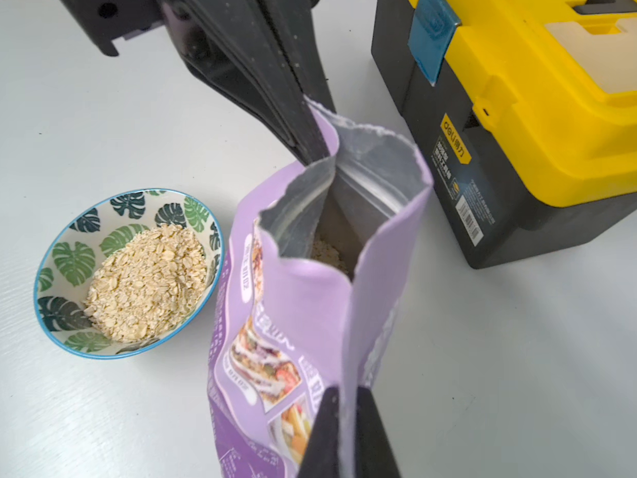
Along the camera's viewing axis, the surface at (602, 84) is 187 mm out.
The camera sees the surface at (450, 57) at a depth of 260 mm.
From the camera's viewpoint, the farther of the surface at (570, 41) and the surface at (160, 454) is the surface at (160, 454).
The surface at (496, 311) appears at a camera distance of 308 mm.
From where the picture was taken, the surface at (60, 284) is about 263 mm away.
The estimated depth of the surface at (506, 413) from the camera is 272 mm.
